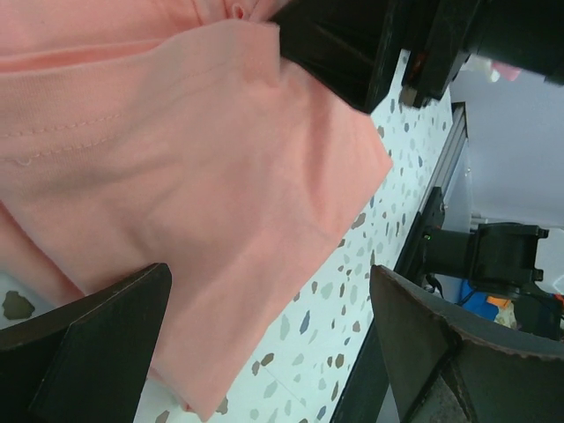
Give the horizontal offset in the image from the fingertips to the cloth located at [163, 138]. Roughly is fine. Answer in a sentence. Answer: That's 5cm to the left.
The cloth located at [163, 138]: still ahead of the fingertips after they advance 2cm in the direction they face? Answer: Yes.
